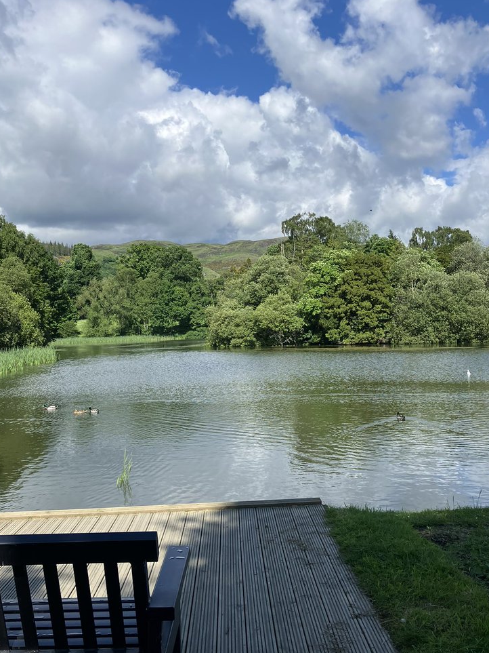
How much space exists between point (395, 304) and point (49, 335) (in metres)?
37.9

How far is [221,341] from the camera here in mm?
46574

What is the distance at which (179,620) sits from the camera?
2.74 metres

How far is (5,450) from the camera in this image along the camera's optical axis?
13103 mm

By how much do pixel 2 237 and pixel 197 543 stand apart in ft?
174

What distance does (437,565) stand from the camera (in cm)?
416

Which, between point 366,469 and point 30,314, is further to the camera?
point 30,314

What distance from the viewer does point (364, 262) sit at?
145 feet

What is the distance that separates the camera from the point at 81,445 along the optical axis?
44.2ft

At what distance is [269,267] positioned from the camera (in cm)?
4865

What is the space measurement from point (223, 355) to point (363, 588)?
35850mm

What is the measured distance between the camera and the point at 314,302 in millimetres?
44858

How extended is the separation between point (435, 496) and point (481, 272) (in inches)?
1580

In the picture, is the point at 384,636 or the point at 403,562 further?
the point at 403,562

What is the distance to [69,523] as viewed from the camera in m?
5.45

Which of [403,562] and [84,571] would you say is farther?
[403,562]

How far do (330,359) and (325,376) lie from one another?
819 cm

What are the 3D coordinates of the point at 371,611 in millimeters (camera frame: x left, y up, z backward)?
(-793, -1782, -3592)

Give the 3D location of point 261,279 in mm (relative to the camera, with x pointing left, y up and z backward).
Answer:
(-1419, 4038, -48270)

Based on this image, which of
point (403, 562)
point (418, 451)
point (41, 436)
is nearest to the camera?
point (403, 562)

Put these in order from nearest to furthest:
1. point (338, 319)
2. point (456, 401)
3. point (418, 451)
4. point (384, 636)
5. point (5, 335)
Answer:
point (384, 636), point (418, 451), point (456, 401), point (5, 335), point (338, 319)

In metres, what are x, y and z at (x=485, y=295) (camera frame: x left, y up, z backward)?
(-17.37, 2.26, -40.70)

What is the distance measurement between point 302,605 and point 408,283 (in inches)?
1654
